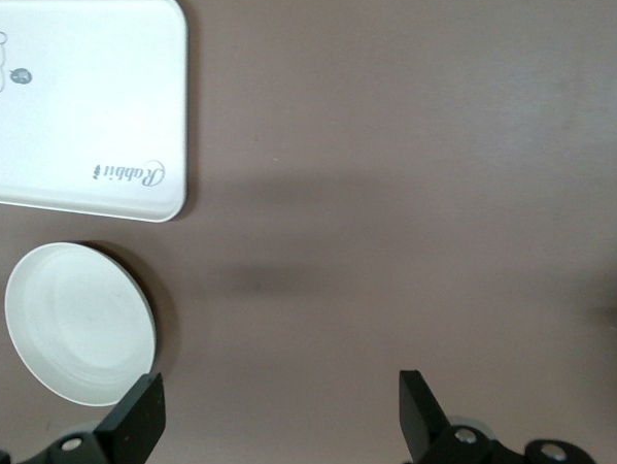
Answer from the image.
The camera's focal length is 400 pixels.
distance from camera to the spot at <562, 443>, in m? The camera is 0.096 meters from the spot at <562, 443>.
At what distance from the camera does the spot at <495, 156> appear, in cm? About 33.5 centimeters from the camera.
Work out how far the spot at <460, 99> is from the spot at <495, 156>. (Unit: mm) Close to 56 millimeters.
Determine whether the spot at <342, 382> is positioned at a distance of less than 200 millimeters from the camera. no
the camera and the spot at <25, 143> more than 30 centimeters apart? yes
